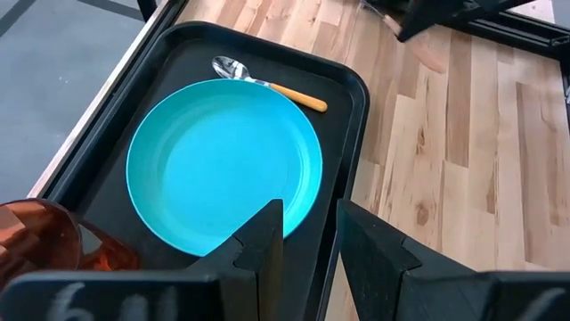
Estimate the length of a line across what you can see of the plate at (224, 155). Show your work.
Actual span ≈ 25.2 cm
Edge pixels: (127, 186), (318, 142)
Span in the image = sqrt((318 - 127)^2 + (186 - 142)^2) = 196 px
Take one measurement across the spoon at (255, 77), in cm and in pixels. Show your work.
Actual span ≈ 19.1 cm
Edge pixels: (212, 62), (325, 102)
Span in the image = sqrt((325 - 212)^2 + (102 - 62)^2) = 120 px
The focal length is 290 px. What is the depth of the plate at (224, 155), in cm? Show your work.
Depth = focal length * actual span / span in the image = 290 * 25.2 / 196 = 37.3 cm
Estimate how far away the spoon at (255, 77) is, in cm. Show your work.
Depth = focal length * actual span / span in the image = 290 * 19.1 / 120 = 46.2 cm
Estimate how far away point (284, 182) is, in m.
0.41
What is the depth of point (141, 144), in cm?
37.8
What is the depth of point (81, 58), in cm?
146.4
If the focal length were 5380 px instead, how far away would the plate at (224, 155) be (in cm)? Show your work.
Depth = focal length * actual span / span in the image = 5380 * 25.2 / 196 = 691.7 cm
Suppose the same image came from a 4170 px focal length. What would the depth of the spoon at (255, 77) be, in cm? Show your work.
Depth = focal length * actual span / span in the image = 4170 * 19.1 / 120 = 663.7 cm
